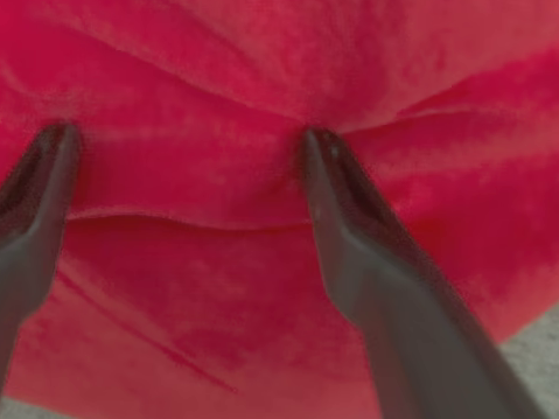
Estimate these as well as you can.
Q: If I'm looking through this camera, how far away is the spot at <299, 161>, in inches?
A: ~4.1 inches
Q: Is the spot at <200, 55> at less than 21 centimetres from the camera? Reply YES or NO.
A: YES
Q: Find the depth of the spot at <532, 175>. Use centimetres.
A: ~11.0 centimetres
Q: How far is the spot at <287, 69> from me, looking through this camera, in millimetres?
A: ~99 millimetres
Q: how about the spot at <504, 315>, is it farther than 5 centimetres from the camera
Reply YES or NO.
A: YES
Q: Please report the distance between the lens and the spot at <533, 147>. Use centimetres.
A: ~10.7 centimetres
